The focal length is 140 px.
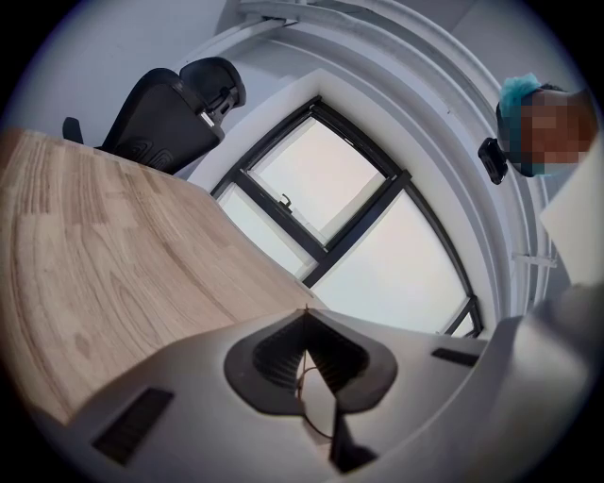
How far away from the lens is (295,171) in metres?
0.909

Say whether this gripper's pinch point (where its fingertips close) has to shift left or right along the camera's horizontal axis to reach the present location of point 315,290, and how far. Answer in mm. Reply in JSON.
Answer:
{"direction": "right", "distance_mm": 89}

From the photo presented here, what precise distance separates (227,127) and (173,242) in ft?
2.270

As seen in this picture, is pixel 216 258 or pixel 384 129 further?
pixel 384 129

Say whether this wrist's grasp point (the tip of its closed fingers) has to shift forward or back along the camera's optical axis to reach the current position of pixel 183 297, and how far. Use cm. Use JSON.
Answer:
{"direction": "forward", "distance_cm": 4.9}

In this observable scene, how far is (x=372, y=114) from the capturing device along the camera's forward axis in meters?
0.654

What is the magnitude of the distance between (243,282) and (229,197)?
2.638 ft

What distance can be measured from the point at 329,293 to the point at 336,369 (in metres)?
0.979

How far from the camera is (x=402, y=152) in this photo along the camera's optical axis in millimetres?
729

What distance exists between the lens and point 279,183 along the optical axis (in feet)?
3.008

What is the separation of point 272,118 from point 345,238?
88.3 centimetres

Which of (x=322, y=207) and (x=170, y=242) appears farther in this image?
(x=322, y=207)

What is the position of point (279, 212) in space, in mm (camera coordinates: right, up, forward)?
(-140, 173, 881)

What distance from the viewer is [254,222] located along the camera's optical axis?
917 mm

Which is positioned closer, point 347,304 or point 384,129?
point 384,129

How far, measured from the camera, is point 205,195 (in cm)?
52.4

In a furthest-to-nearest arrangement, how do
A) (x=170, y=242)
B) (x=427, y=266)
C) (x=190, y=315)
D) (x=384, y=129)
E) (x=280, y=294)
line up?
(x=427, y=266)
(x=384, y=129)
(x=280, y=294)
(x=170, y=242)
(x=190, y=315)

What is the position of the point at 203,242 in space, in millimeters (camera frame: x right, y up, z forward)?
(-229, -7, 291)

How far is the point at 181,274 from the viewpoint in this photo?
0.183 metres

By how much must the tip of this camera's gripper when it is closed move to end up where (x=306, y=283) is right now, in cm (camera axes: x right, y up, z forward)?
(1.9, -22.1, 76.0)

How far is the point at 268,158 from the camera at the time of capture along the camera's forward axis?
35.28 inches

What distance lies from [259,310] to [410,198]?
1.222 meters

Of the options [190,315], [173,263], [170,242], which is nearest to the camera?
[190,315]

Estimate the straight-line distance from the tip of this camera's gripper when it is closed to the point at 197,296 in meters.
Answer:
0.185

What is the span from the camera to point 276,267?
21.44 inches

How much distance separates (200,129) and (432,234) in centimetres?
161.9

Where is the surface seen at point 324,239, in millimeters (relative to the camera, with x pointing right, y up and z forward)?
(148, 6, 935)
